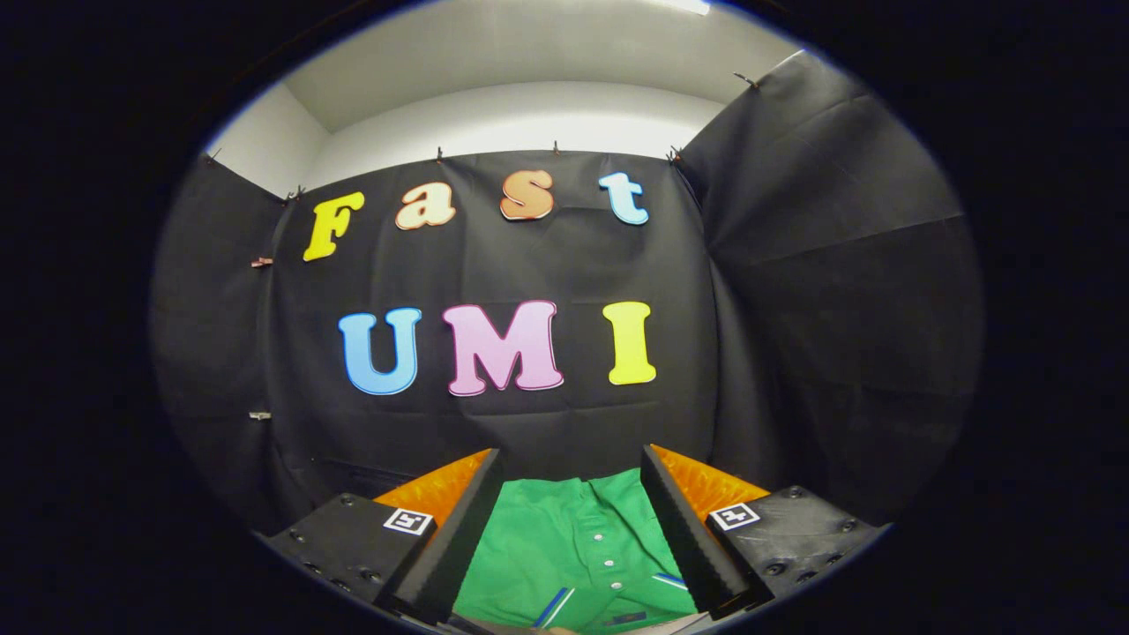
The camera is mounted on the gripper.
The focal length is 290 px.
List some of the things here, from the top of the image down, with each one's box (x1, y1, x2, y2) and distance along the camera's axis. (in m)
black curtain: [266, 151, 716, 500]; 0.972 m
pink letter M: [443, 301, 564, 397]; 0.885 m
yellow letter I: [602, 302, 656, 385]; 0.917 m
blue letter U: [339, 307, 422, 395]; 0.791 m

